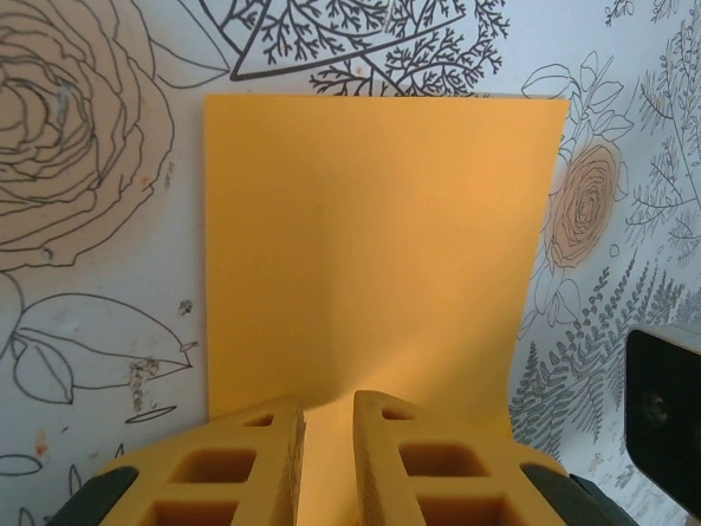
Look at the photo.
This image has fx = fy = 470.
Looking through the wrist camera, the vertical separation between the gripper's forward line and the paper at x=374, y=223 is 36 millimetres up.
The left/right gap between the gripper fingers and the paper at x=374, y=223 measures 9 millimetres right.
The forward offset of the paper at x=374, y=223 from the gripper's fingertips along the tool axis is 13 millimetres.
